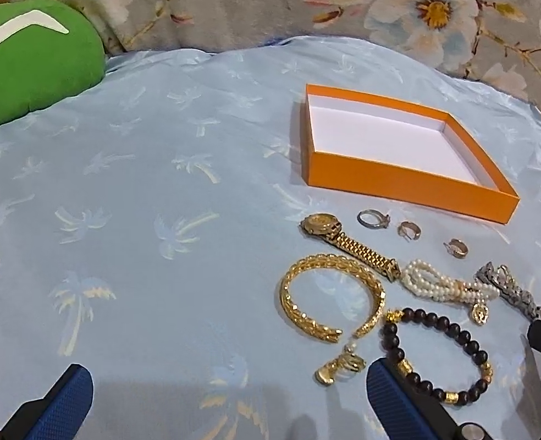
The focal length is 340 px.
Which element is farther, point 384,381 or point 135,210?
point 135,210

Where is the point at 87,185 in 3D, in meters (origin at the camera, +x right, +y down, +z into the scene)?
(-0.153, -0.034, 0.256)

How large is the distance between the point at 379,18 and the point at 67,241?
0.594m

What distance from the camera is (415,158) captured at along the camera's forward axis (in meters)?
0.348

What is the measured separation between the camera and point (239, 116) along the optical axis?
1.231 ft

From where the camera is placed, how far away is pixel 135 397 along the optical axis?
127 millimetres

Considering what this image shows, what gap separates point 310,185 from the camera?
27.4 cm

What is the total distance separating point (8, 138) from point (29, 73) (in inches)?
5.52

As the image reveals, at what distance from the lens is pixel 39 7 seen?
1.391ft

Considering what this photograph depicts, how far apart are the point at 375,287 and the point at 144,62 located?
1.670 feet

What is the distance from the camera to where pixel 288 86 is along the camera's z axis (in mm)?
463

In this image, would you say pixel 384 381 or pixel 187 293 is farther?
pixel 187 293

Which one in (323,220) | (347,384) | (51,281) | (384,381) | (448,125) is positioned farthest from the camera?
(448,125)

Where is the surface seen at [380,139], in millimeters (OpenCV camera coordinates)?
(127, -94, 371)

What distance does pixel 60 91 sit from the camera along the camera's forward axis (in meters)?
0.438

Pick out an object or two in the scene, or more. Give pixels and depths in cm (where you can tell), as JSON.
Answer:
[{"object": "black bead bracelet", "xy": [438, 355]}, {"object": "pearl bracelet", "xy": [443, 286]}, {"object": "small gold charm", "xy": [338, 367], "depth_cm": 15.1}, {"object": "pale blue palm-print sheet", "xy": [117, 249], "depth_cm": 20.0}, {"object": "gold watch", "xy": [345, 242], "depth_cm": 22.0}, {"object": "gold chain bangle", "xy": [327, 303]}]

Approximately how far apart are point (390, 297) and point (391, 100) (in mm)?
318

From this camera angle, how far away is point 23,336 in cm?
13.9
